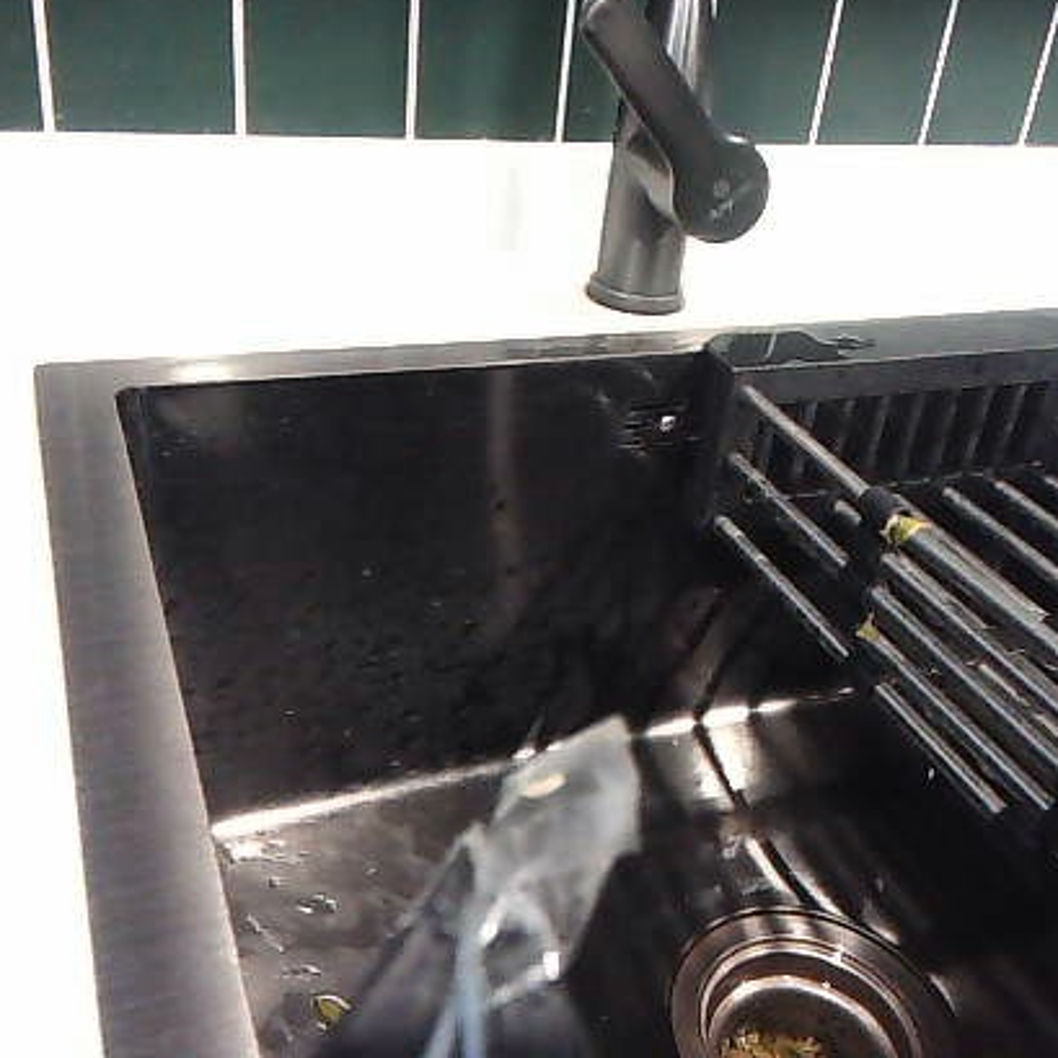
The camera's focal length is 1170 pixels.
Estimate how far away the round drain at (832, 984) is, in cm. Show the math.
True size ~ 10.4 cm
Endpoints: (673, 984), (929, 984)
Apparent size = 929 - 673 = 256 px
Distance = focal length * true size / apparent size = 1170 * 10.4 / 256 = 47.5 cm
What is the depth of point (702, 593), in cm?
55.9
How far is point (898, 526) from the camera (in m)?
0.400
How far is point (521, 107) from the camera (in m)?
0.571
